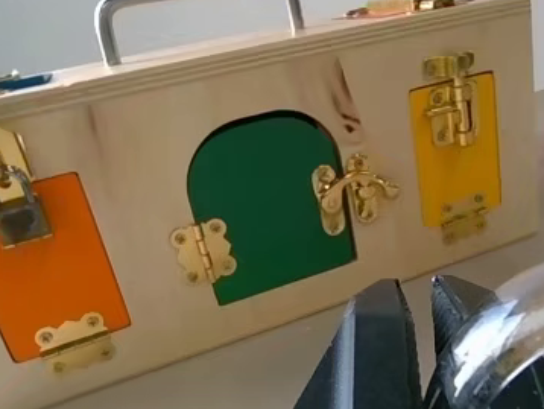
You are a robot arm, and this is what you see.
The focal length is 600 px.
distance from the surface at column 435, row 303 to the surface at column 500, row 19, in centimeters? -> 23.2cm.
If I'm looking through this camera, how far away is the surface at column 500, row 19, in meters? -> 0.278m.
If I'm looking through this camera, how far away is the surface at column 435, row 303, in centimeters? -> 8.7cm.
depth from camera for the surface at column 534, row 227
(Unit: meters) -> 0.316m.
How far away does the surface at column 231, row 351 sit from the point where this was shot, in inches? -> 10.7in.
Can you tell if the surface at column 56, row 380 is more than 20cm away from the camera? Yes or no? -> Yes.
